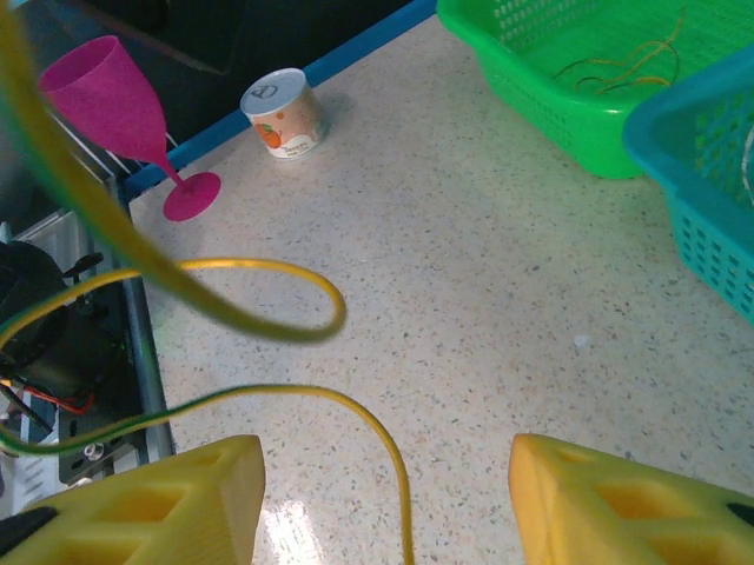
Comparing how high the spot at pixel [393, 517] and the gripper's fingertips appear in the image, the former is lower.
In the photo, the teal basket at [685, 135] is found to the right of the gripper.
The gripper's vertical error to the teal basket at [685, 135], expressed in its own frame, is 0.037m up.
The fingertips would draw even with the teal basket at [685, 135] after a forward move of 0.188m.
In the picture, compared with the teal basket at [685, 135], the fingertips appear lower.
